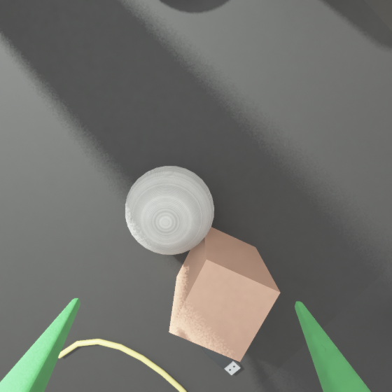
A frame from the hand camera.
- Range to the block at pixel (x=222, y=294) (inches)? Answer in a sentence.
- Its depth is about 7.3 inches.
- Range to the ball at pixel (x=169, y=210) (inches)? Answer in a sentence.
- Its depth is about 7.3 inches.
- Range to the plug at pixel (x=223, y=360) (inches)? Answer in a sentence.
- Its depth is about 10.8 inches.
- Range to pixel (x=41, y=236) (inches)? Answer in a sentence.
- Its depth is about 10.2 inches.
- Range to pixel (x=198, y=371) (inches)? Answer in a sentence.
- Its depth is about 11.3 inches.
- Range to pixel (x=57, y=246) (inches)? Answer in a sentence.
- Its depth is about 10.3 inches.
